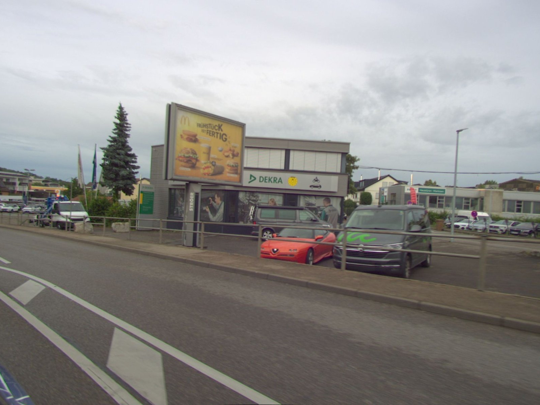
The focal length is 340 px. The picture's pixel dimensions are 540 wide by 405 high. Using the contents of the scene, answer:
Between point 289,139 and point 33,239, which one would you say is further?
point 289,139

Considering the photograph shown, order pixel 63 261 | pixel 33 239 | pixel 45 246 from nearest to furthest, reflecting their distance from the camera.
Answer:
pixel 63 261 < pixel 45 246 < pixel 33 239

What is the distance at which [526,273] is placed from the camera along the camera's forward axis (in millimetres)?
10009

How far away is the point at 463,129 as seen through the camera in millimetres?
18824

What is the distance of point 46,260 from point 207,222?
4.60 metres

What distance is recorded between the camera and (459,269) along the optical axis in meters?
10.7

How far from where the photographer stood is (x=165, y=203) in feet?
89.0

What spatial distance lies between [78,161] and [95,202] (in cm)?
470

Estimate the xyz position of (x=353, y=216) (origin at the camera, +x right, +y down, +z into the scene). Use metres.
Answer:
(2.45, 0.40, 9.90)

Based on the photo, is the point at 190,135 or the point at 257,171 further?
the point at 257,171

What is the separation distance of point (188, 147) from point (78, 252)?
17.4 feet

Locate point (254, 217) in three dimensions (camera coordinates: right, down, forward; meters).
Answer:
(-0.86, 0.81, 19.11)

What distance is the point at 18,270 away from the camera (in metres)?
7.89

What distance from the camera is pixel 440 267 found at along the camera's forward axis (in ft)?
35.9

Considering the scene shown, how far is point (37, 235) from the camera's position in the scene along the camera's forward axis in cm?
1784

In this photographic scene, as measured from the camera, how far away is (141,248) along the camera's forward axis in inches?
440

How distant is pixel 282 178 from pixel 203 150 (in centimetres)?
918

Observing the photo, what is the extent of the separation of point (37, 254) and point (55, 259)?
172 cm

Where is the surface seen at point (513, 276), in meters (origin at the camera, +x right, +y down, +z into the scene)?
(6.91, 2.03, 9.74)

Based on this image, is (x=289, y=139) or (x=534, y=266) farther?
(x=289, y=139)

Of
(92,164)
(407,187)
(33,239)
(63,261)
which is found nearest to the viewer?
(63,261)

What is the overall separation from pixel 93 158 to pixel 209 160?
76.8ft

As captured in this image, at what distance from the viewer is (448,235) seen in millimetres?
5967
